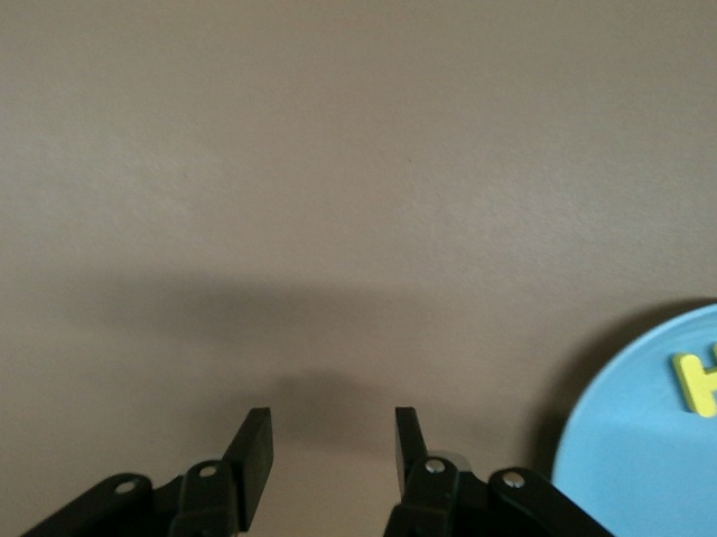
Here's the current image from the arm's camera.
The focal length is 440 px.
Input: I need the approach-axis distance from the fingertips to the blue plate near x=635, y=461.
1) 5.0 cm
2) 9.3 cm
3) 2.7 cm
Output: 1
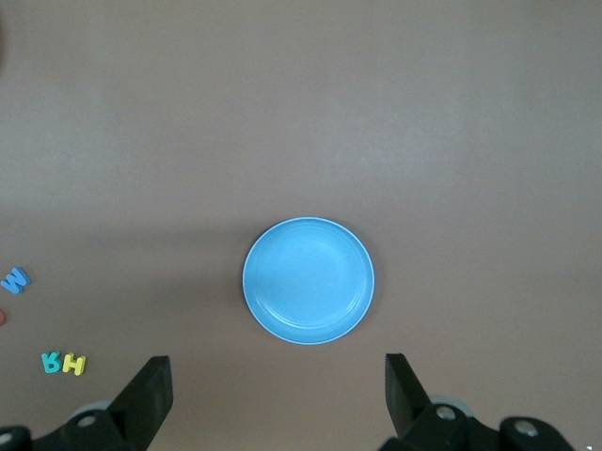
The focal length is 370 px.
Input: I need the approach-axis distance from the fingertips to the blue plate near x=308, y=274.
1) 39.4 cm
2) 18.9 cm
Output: 1
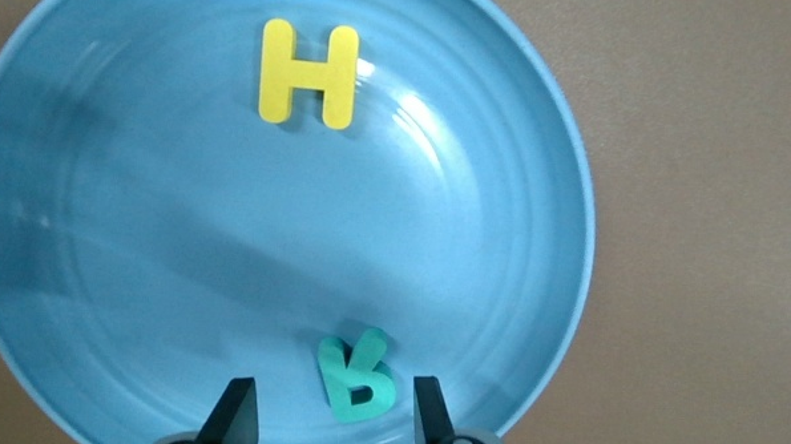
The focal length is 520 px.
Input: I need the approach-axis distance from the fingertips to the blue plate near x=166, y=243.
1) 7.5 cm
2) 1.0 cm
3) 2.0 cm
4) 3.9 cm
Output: 3
